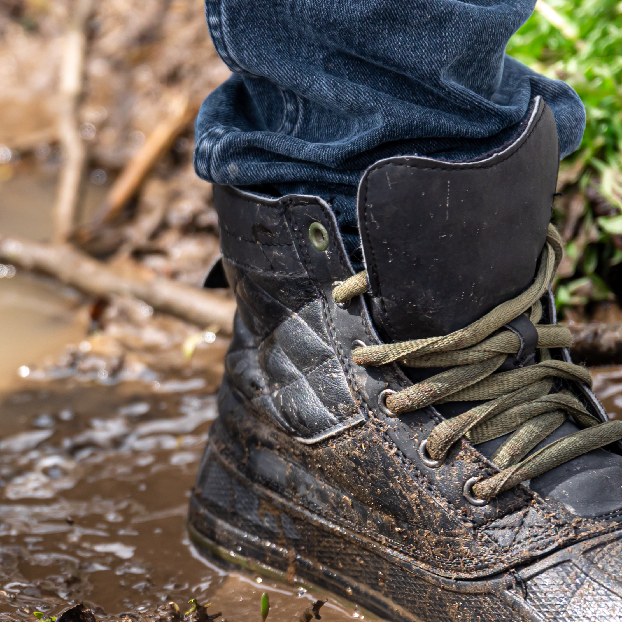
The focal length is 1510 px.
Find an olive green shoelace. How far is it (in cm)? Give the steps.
Pixel: (496, 389)
Edge pixels: (337, 285), (597, 447)
Apparent span = √((597 - 337)² + (447 - 285)²) = 306 px
Real span ≈ 9.8 cm
Distance = focal length × real span / apparent span = 1510 × 9.8 / 306 = 48.4 cm
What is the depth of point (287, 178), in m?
0.50
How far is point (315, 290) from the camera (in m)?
0.50
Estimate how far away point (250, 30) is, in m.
0.48
